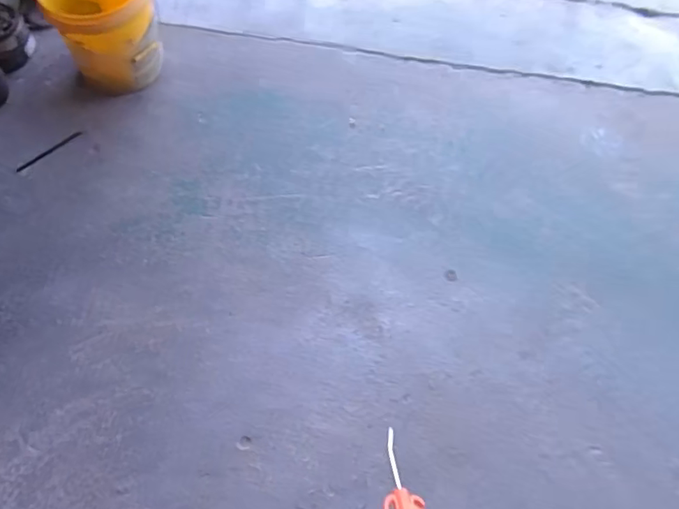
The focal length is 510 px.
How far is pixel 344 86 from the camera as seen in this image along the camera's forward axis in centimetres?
140.0

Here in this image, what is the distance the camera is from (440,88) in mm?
1404

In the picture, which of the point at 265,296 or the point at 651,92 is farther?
the point at 651,92

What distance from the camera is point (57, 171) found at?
1.18 m

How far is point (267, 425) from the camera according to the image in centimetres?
96.7

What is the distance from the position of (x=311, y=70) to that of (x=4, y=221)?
888mm

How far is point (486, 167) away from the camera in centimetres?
129.6

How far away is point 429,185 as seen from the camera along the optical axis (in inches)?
50.05

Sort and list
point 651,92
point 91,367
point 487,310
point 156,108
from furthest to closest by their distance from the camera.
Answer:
1. point 651,92
2. point 156,108
3. point 487,310
4. point 91,367

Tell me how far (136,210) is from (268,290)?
0.39m

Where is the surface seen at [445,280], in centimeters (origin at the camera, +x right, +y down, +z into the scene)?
(22.1, 5.8, 114.9)

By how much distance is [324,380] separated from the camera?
3.347 ft

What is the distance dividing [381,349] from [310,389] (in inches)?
6.63

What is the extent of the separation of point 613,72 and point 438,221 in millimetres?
697

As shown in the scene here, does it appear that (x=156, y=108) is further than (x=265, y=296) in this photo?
Yes

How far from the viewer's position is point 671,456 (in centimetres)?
106.5

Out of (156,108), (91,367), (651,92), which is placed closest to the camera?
(91,367)

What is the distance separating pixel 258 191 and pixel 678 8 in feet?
4.66

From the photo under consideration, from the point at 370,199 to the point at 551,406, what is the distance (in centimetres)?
57.3

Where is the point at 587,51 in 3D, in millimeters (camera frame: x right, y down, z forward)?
(671, -562, 1515)

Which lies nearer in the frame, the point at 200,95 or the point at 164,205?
the point at 164,205

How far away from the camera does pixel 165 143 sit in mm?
1255

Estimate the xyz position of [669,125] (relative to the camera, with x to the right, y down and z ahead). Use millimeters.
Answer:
(826, -328, 1427)
